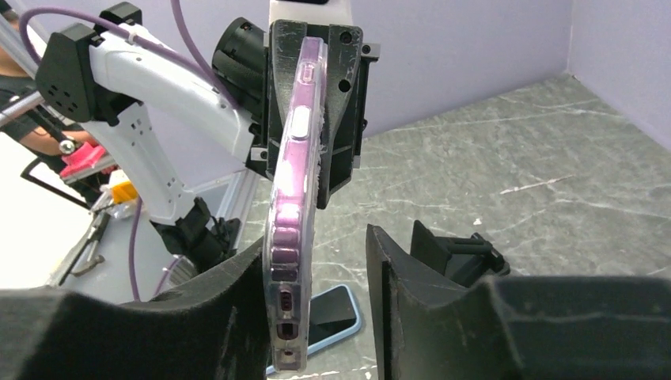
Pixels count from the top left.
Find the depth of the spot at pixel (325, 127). Along the camera's viewing axis, the spot at pixel (325, 127) is 18.7 cm out.
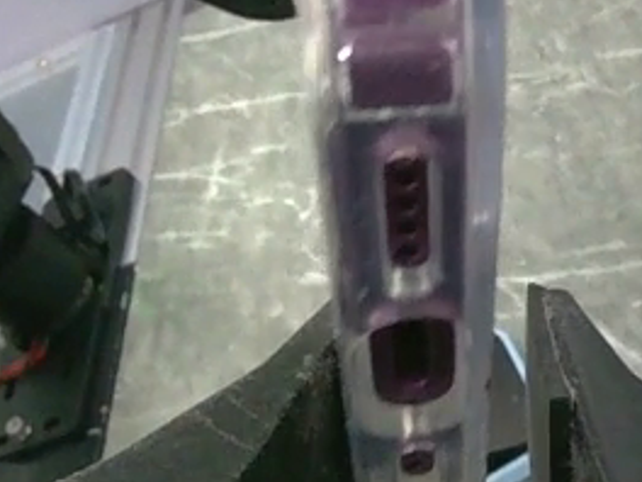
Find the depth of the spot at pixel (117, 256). Along the camera's viewing axis, the spot at pixel (117, 256) is 67.8 cm out.
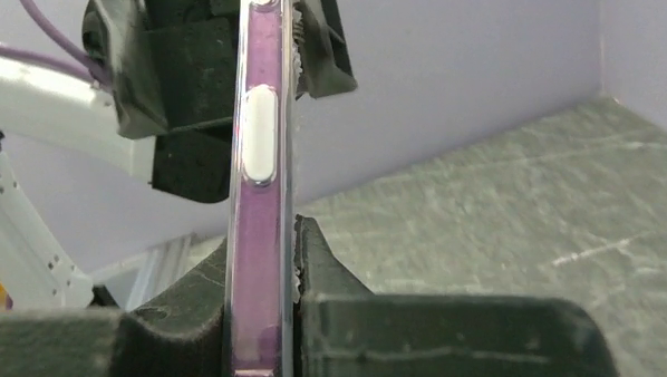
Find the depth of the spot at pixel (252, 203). Along the camera's viewing axis, the spot at pixel (252, 203) is 8.3 cm out.
